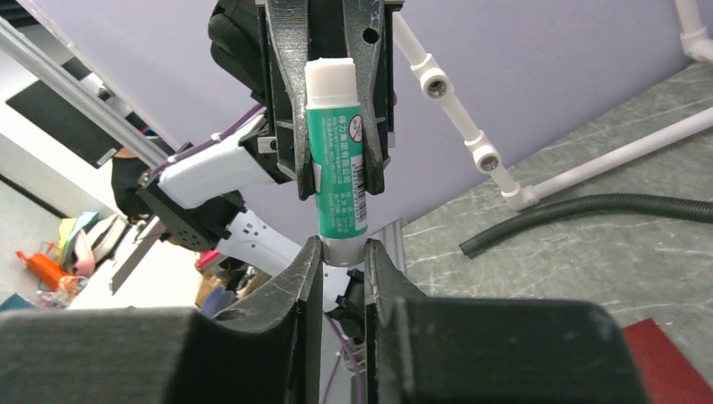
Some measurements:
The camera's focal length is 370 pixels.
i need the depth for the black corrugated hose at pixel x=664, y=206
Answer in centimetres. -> Close to 47.1 cm.
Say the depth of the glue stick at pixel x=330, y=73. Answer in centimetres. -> 11.8 cm or so.
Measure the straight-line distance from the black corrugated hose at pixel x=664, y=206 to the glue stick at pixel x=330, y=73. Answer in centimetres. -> I'd say 53.9 cm.
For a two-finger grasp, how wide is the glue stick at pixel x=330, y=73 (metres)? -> Just about 0.017 m.
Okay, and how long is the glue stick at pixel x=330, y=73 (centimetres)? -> About 7.4 cm.
